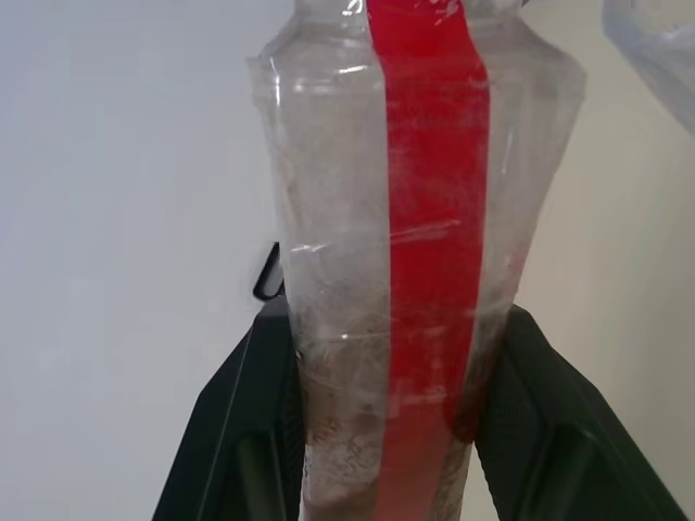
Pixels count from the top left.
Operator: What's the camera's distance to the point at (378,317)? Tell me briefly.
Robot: The point at (378,317) is at a depth of 6.1 centimeters.
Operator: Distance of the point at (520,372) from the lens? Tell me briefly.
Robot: The scene depth at the point at (520,372) is 6.2 centimeters.
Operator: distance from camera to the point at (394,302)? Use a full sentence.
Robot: The picture puts the point at (394,302) at a depth of 6.0 centimeters.
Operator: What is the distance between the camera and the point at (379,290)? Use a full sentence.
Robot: From where the picture was taken, the point at (379,290) is about 6.1 centimeters away.
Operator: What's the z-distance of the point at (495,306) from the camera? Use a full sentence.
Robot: From where the picture was taken, the point at (495,306) is about 6.5 centimeters away.
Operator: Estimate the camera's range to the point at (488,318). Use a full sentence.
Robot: The estimated depth of the point at (488,318) from the camera is 6.4 centimeters.
